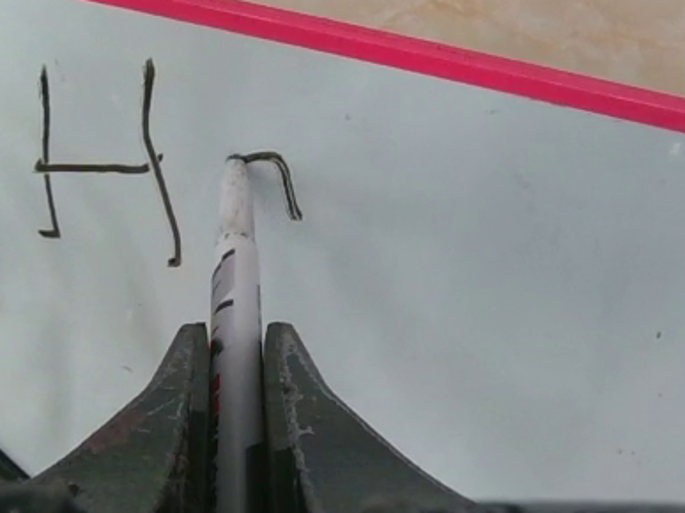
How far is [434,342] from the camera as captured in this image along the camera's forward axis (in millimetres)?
201

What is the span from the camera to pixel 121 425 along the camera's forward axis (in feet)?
0.29

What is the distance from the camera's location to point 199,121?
0.17 metres

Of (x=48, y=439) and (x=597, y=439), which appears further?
(x=48, y=439)

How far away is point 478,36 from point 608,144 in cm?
28.0

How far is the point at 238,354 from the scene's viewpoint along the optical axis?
116mm

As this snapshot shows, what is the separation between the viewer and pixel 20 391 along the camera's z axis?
251 millimetres

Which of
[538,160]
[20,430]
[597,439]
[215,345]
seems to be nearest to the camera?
[215,345]

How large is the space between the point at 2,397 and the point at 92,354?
51 millimetres

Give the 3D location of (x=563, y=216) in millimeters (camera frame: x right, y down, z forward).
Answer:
(47, -9, 170)

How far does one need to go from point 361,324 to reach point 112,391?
9.2 centimetres

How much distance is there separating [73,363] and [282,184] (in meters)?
0.10

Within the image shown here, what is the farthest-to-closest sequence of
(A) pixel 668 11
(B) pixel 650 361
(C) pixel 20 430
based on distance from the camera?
(A) pixel 668 11
(C) pixel 20 430
(B) pixel 650 361

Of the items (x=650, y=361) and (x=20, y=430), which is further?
(x=20, y=430)

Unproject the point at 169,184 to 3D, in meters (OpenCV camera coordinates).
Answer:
(-0.043, -0.018, 0.184)

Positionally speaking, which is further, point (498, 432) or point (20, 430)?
point (20, 430)

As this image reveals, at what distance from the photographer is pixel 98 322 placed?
0.22 meters

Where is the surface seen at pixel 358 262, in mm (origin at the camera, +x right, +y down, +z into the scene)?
(3, 1, 188)

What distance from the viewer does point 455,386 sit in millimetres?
209

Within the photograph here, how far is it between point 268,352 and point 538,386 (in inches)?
4.15

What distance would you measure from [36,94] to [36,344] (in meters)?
0.09

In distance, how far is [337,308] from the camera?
19.9cm

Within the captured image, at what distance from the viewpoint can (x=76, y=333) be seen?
0.23 meters
